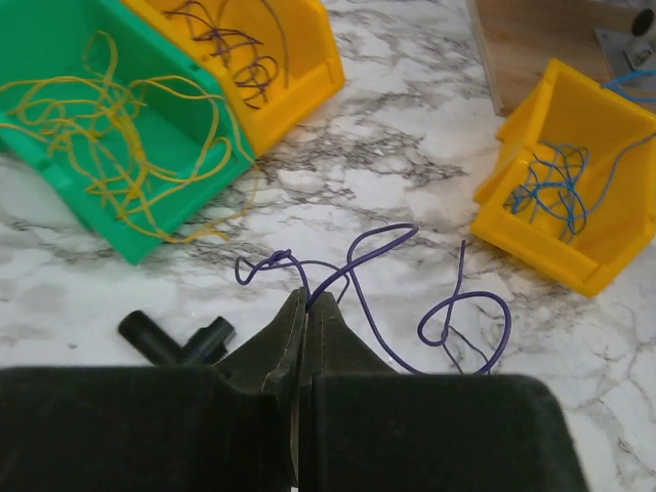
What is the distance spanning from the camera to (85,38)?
0.313m

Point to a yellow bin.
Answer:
[296,63]

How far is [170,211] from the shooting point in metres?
0.268

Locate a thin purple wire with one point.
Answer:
(381, 245)

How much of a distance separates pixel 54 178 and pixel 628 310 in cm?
46.6

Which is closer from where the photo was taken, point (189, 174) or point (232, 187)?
point (189, 174)

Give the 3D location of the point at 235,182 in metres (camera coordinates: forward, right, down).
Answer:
(0.330, -0.079, -0.056)

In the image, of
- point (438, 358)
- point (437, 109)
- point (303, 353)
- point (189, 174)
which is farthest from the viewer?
point (437, 109)

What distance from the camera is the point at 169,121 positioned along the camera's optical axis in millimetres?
330

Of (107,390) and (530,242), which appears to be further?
(530,242)

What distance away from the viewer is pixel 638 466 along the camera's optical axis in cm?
31.3

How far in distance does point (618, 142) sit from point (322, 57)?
0.977ft

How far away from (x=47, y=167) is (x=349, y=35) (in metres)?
0.332

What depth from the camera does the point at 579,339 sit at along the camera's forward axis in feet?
1.135

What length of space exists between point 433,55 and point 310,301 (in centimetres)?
41.3

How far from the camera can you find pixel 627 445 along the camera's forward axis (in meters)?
0.318

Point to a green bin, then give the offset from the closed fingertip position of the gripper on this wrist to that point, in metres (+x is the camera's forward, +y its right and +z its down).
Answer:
(63,174), offset (0.070, -0.141, -0.061)

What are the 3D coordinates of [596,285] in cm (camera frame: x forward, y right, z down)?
(32.7, 21.8, 2.8)

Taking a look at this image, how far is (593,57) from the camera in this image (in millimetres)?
494

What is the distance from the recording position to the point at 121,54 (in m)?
0.301
